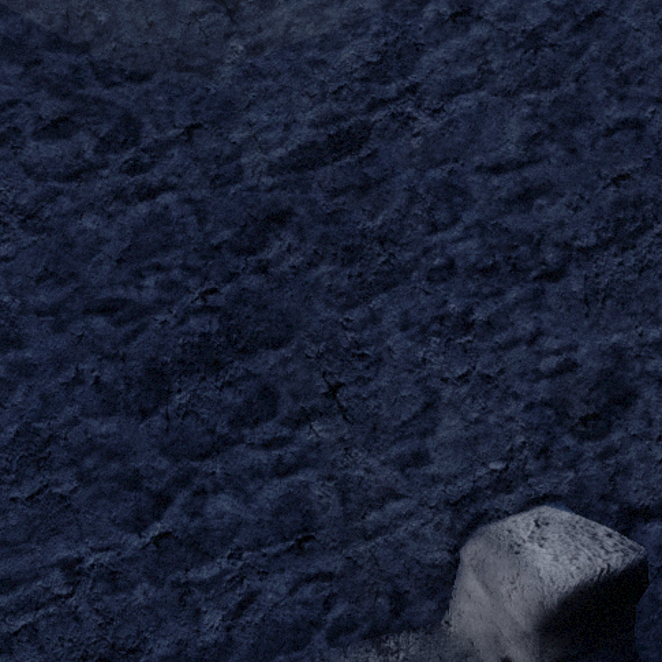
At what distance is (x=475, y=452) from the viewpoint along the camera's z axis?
191 centimetres

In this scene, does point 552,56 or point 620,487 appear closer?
point 620,487

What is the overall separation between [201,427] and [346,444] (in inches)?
24.9

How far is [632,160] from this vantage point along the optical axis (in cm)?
211

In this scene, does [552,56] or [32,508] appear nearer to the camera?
[32,508]

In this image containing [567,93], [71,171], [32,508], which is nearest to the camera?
[32,508]

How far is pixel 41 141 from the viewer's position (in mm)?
1907

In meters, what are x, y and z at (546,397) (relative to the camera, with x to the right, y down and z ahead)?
(0.92, 0.29, 1.96)

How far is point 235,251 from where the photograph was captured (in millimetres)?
1947

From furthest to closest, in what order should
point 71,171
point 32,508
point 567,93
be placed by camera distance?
point 567,93
point 71,171
point 32,508

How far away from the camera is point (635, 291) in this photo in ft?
6.69

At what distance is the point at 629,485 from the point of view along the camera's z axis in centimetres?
195

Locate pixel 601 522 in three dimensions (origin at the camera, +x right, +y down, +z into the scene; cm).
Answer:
(114, 82, 193)

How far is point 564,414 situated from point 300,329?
3.90 feet

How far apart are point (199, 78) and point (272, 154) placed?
50cm

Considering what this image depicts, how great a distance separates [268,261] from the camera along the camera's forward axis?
1.95 m

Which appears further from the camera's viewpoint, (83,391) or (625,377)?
(625,377)

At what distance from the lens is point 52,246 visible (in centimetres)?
185

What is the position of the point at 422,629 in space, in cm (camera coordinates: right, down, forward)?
(38, 126, 182)

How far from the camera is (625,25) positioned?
85.9 inches

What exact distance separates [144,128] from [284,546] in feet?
6.46

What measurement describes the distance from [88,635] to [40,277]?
4.98 ft

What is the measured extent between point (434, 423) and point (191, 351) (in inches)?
43.5
